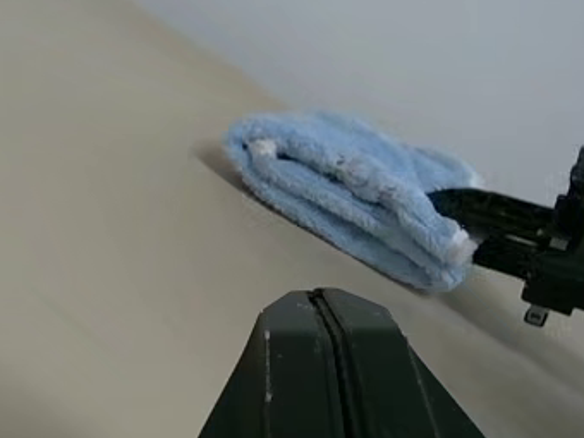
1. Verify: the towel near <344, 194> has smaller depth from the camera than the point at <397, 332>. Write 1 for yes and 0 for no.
0
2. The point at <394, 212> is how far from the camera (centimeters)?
38.4 cm
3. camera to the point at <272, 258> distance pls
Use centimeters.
32.6 cm
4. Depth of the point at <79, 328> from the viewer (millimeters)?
203 mm
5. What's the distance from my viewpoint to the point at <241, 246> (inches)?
12.6 in
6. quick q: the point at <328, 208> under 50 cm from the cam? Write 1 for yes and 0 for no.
1
